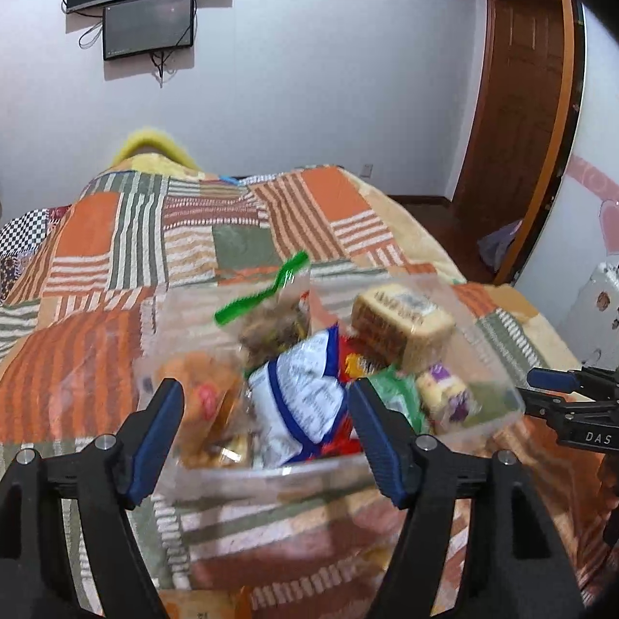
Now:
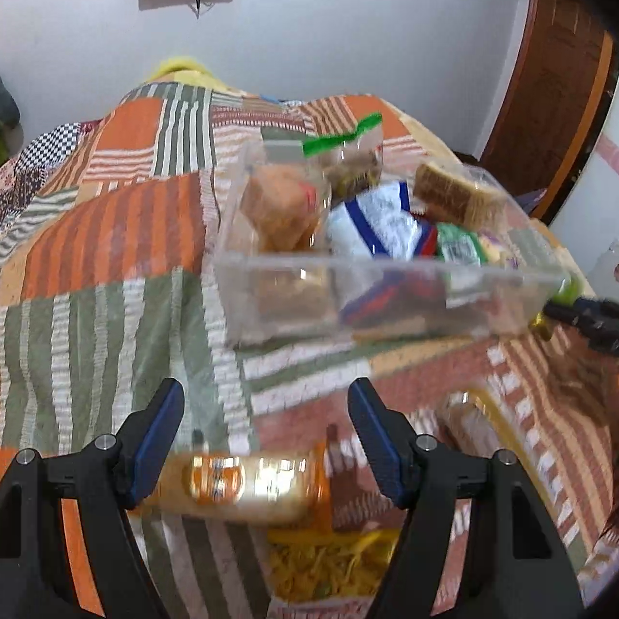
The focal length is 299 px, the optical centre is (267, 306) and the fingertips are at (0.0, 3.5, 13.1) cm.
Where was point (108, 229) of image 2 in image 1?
[58, 379]
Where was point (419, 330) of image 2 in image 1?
[346, 482]
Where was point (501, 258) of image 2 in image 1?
[443, 400]
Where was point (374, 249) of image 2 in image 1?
[291, 427]
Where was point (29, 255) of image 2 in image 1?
out of view
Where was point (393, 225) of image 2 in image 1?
[310, 400]
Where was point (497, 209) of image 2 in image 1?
[442, 343]
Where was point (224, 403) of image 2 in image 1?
[167, 548]
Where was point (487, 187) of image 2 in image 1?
[429, 320]
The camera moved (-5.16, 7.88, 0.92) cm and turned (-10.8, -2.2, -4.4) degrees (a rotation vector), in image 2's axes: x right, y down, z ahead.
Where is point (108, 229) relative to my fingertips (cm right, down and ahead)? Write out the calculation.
In image 1: (58, 379)
Lens distortion: too large to triangulate
Depth ≈ 22.8 cm
Right of the camera ≈ -14.0 cm
Down from the camera ≈ -6.8 cm
Offset = (right, down, depth) - fingertips = (-14.0, -6.8, 22.8) - (0.0, 3.5, 13.1) = (-14.0, -10.3, 9.7) cm
Between the fingers? no
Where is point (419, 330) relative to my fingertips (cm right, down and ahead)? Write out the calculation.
In image 1: (346, 482)
Lens distortion: too large to triangulate
Depth ≈ 19.2 cm
Right of the camera ≈ 10.7 cm
Down from the camera ≈ 1.7 cm
Offset = (right, down, depth) - fingertips = (10.7, 1.7, 19.2) - (0.0, 3.5, 13.1) = (10.7, -1.8, 6.1) cm
Between the fingers? no
